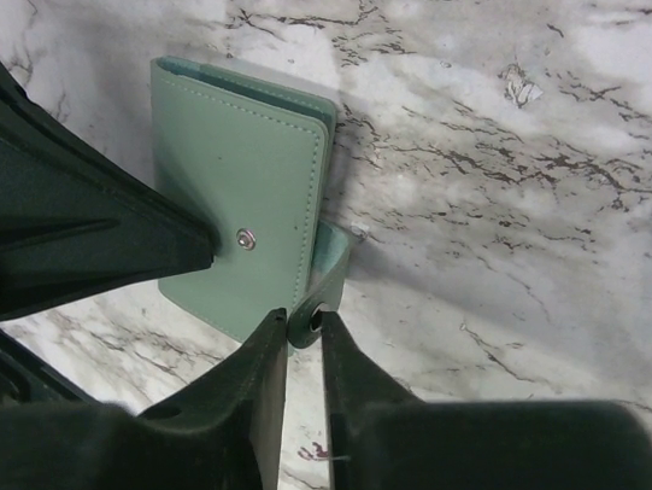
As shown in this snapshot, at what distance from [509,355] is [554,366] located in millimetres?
14

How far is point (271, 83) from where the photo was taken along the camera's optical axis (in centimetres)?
16.4

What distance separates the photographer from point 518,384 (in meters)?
0.161

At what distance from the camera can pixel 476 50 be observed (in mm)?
130

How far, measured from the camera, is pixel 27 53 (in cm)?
22.4

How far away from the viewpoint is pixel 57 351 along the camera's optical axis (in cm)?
33.5

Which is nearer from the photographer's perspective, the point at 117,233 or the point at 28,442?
the point at 28,442

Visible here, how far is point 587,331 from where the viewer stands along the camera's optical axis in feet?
0.469

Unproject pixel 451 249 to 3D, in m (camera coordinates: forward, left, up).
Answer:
(0.155, -0.041, -0.001)

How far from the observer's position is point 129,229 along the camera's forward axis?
0.163 metres

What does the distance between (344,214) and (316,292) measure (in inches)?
1.36

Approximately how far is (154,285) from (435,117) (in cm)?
16.9

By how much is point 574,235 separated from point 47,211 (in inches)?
6.40

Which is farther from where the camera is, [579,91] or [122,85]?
[122,85]

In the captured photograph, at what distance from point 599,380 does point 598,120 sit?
8.1 centimetres

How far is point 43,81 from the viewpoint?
226 mm

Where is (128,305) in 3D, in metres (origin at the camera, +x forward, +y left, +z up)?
(0.264, 0.111, -0.034)

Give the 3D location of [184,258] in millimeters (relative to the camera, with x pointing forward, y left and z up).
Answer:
(174, 52, -5)

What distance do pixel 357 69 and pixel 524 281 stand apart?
84mm

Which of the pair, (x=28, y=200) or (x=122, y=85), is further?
(x=122, y=85)

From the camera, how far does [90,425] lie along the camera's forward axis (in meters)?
0.033

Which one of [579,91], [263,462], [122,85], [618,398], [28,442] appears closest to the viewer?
[28,442]

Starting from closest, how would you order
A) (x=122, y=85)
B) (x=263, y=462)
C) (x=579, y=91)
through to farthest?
(x=263, y=462) → (x=579, y=91) → (x=122, y=85)
